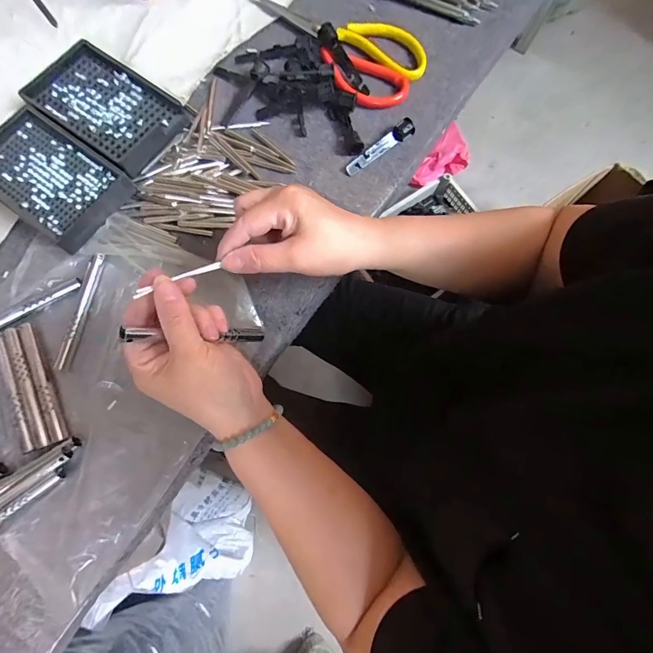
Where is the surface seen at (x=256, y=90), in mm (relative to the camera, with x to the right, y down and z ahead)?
(-76, -255, 387)

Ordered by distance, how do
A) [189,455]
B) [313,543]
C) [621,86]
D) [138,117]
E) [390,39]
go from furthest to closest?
[621,86]
[390,39]
[138,117]
[189,455]
[313,543]

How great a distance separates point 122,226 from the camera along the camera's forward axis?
0.34 meters

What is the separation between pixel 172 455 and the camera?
305mm

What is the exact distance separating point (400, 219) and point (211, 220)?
0.594 feet

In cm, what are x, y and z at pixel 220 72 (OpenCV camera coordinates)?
(-11.8, -28.3, 39.9)

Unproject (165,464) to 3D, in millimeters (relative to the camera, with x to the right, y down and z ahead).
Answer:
(-136, 116, 302)

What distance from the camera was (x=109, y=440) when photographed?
302 millimetres

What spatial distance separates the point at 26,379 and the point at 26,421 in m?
0.04

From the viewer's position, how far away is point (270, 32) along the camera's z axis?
0.41 meters

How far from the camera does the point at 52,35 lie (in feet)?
1.26

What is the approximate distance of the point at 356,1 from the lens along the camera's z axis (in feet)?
1.41

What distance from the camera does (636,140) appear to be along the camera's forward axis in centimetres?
130.1

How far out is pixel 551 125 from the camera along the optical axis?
1314 mm

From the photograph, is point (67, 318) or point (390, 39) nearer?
point (67, 318)

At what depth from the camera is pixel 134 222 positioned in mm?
341

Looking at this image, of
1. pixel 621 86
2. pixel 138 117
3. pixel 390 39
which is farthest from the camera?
pixel 621 86

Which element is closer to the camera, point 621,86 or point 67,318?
point 67,318

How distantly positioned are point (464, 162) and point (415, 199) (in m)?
0.22

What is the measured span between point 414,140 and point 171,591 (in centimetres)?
85.0

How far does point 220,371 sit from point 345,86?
1.108ft

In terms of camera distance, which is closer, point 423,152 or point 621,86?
point 423,152

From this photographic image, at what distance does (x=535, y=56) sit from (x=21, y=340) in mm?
1666
